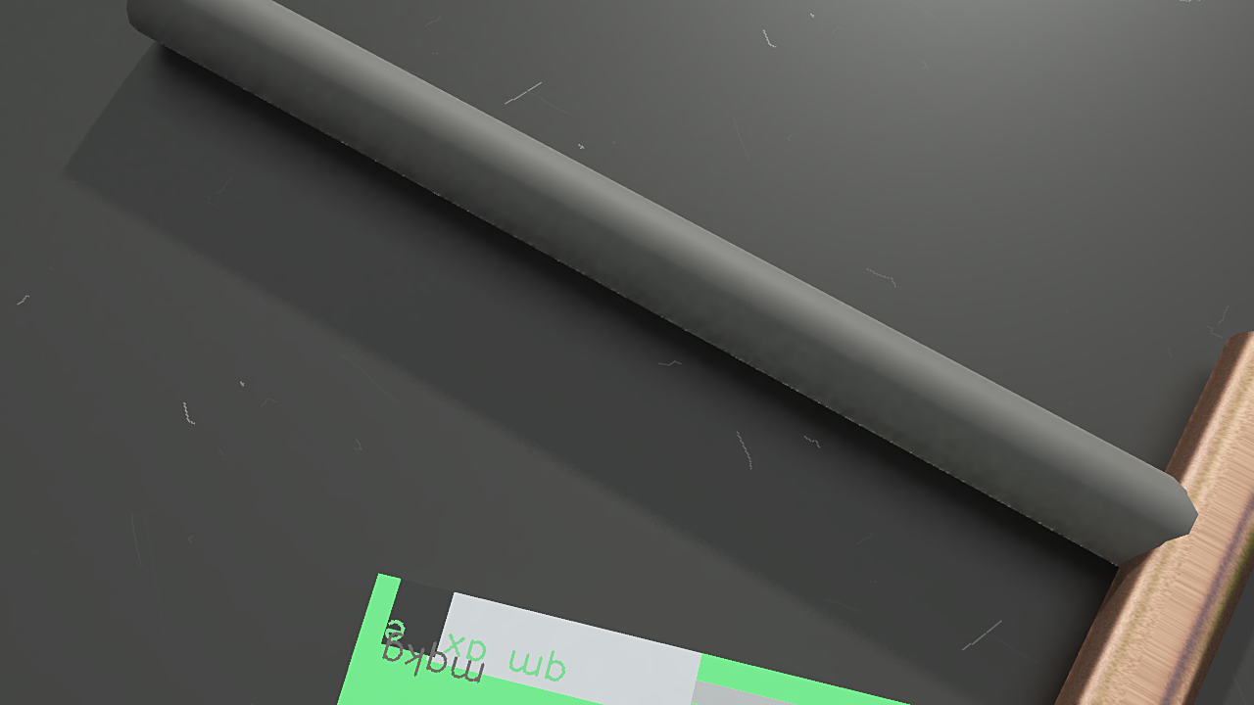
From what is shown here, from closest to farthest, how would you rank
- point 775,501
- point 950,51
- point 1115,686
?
point 1115,686
point 775,501
point 950,51

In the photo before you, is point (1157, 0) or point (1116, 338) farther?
point (1157, 0)

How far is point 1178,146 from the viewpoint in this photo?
1.300 ft

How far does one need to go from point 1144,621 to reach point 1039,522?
3.5 cm

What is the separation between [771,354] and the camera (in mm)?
350

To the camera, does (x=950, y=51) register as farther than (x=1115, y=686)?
Yes

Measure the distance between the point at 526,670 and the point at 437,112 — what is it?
0.472 feet

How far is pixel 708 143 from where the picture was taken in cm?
39.5

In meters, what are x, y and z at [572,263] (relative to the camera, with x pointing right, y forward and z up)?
(-0.014, 0.366, 0.023)

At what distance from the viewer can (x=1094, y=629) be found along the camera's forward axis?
0.329 metres

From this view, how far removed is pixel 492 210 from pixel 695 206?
0.057 metres

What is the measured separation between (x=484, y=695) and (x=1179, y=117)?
0.811 feet

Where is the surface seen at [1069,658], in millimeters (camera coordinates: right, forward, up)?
(106, 342, -73)

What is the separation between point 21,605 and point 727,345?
7.19 inches

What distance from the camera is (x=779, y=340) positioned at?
1.141ft

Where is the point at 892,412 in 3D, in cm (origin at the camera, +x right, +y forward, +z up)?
(6.4, 34.3, -1.4)

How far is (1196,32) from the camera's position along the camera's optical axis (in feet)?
1.348

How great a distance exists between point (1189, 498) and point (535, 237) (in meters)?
0.170

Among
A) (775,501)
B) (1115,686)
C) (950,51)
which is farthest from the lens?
(950,51)

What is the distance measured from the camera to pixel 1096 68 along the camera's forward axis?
406 mm

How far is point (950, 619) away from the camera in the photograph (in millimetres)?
345

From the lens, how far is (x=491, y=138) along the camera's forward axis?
366mm

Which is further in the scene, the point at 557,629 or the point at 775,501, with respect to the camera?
the point at 775,501
